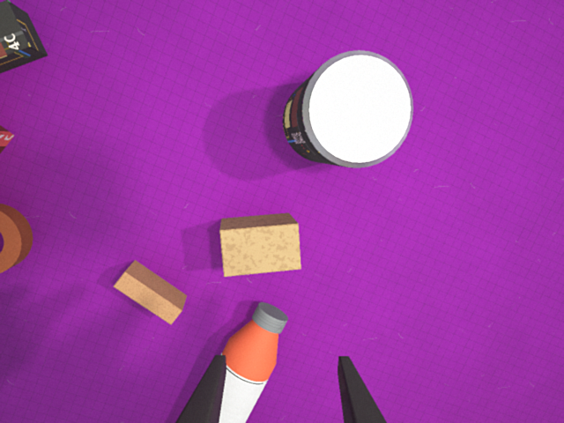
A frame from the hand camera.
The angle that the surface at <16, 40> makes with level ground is 0 deg.
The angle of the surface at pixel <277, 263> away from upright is 90 deg.
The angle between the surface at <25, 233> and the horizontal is 90 deg.
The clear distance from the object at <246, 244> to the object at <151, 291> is 5 cm.
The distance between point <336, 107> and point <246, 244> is 13 cm.
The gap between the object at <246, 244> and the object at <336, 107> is 5 cm.
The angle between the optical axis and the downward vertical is 12 deg.
